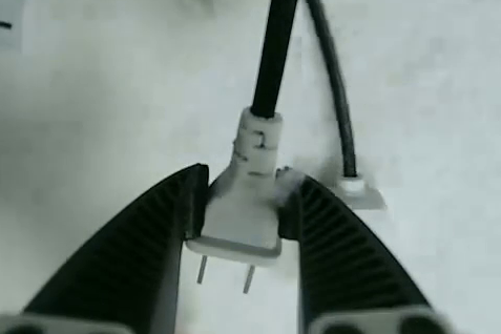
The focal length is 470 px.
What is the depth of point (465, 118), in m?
0.187
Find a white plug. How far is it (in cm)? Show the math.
Location: (241, 231)
Edge pixels: (231, 259), (259, 118)
Apparent size = √((259 − 231)² + (259 − 118)²) = 144 px
Actual size ≈ 3.8 cm
Distance = focal length × actual size / apparent size = 470 × 3.8 / 144 = 12.4 cm
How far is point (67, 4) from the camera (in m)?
0.169
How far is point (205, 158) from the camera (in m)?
0.190
